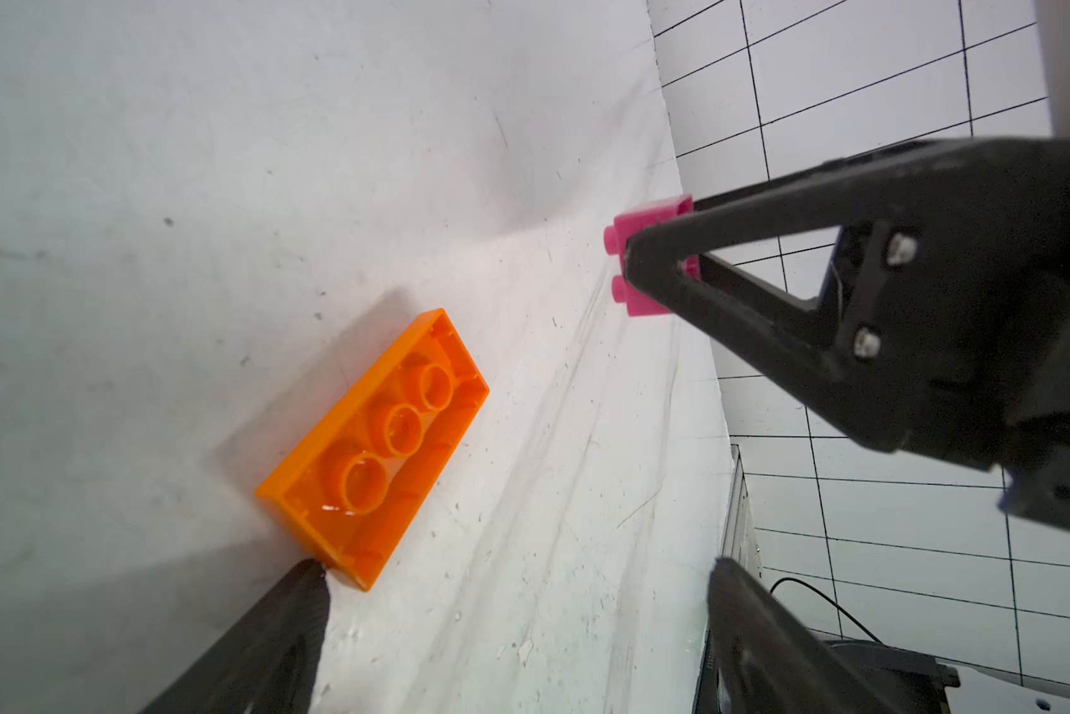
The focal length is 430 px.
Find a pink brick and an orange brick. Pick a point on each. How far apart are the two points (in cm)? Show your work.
Pink brick: at (649, 217), depth ≈ 13.8 cm
Orange brick: at (372, 450), depth ≈ 10.5 cm
Gap across the image ≈ 10.0 cm
Depth gap = 13.8 - 10.5 = 3.3 cm
Total distance = √(gap across the image² + depth gap²) = √(10.0² + 3.3²) = 10.5 cm
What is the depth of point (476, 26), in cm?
18.2
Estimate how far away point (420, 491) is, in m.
0.11
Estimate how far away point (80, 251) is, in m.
0.07
